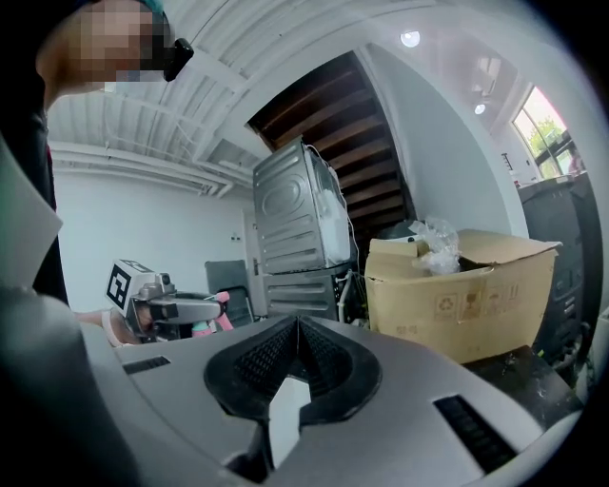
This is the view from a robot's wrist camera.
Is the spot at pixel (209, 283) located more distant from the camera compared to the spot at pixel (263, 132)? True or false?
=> True.
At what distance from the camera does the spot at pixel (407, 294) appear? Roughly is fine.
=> About 277 millimeters.
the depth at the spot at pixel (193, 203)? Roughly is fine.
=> About 1842 millimeters.
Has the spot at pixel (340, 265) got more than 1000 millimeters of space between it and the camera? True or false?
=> False.
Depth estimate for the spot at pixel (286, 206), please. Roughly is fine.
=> About 831 millimeters.
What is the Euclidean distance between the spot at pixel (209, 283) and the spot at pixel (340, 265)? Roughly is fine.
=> About 1726 millimeters.
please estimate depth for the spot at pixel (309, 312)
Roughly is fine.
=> About 731 millimeters.
